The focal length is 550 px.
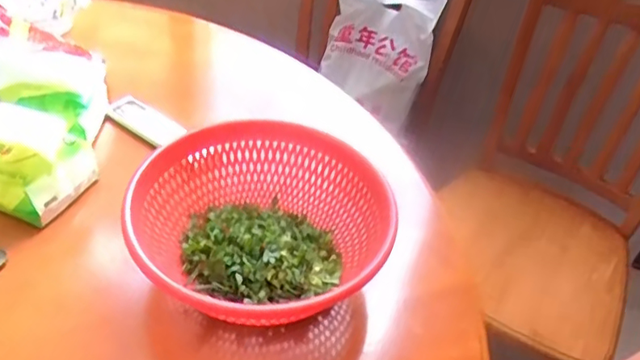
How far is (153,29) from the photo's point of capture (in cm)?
147.2

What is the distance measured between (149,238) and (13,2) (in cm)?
50.8

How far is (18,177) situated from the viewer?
58.9cm

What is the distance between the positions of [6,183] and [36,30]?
32.4 cm

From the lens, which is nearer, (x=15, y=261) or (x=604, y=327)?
(x=15, y=261)

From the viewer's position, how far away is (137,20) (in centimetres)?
144.7

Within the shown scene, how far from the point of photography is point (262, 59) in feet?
3.309

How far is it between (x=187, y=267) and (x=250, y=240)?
71mm

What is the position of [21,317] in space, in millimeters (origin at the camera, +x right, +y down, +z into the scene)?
(-294, 136, 543)

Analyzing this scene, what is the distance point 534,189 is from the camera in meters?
1.186

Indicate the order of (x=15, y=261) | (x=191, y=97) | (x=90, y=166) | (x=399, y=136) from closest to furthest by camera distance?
(x=15, y=261)
(x=90, y=166)
(x=399, y=136)
(x=191, y=97)

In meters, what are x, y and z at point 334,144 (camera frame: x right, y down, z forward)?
(0.018, -0.042, 0.665)

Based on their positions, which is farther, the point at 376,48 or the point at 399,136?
the point at 399,136

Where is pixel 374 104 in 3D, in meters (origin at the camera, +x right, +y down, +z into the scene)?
(0.132, -0.183, 1.336)

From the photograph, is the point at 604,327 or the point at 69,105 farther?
the point at 604,327

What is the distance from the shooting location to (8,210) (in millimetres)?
591

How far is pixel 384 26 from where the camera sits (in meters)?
1.237

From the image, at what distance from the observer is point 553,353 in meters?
0.941

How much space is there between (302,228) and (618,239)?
2.903 feet

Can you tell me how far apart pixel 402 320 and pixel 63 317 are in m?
0.339

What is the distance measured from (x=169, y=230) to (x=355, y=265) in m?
0.199

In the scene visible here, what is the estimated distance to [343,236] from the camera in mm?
620

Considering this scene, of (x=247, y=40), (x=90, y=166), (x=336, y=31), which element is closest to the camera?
(x=90, y=166)
